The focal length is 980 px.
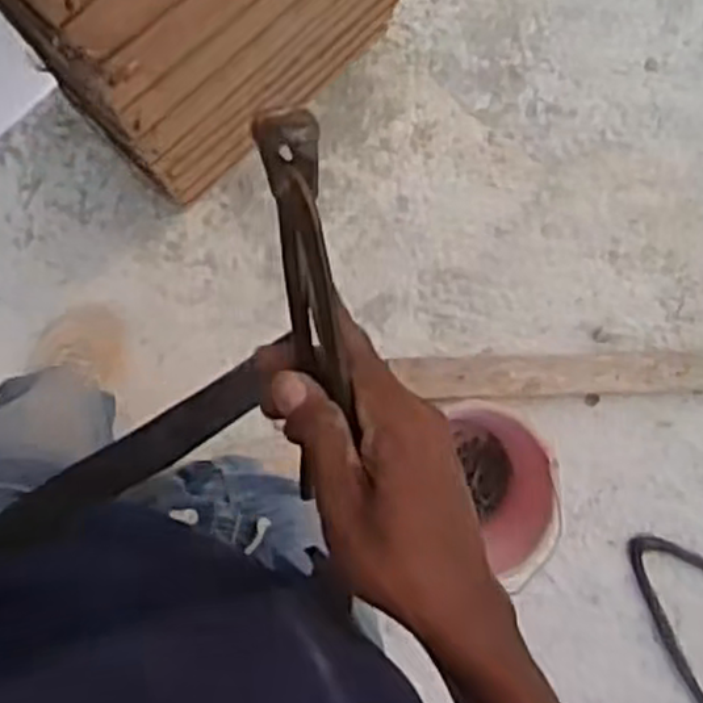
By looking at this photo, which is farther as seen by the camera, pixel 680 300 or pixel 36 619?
pixel 680 300

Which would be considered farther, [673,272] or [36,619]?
[673,272]

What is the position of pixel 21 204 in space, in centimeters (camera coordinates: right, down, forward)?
(-45.0, -20.2, 138.3)

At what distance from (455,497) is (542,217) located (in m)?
1.094

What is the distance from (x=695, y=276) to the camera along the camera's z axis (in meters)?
1.550

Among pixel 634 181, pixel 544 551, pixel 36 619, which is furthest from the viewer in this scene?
pixel 634 181

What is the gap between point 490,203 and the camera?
147.2cm

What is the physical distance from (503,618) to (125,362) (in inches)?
40.61

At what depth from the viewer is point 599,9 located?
1.481 meters

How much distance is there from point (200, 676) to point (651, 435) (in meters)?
1.304

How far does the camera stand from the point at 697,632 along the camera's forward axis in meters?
1.520

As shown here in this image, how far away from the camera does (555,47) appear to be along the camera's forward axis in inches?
58.15

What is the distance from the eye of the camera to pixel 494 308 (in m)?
1.472

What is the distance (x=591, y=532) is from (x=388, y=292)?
50.6 centimetres

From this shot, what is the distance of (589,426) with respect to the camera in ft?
4.988

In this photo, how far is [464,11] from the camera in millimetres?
1445

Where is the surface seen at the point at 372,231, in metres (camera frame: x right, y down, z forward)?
(0.032, -0.176, 1.445)

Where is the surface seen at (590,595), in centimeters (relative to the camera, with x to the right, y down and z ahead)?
(38.0, 38.8, 152.3)

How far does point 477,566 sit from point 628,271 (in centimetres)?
116.2

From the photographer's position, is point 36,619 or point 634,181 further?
point 634,181

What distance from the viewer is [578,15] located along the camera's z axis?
1.478 meters

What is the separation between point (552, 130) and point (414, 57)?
238mm

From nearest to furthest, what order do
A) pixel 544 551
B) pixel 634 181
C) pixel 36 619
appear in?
pixel 36 619, pixel 544 551, pixel 634 181
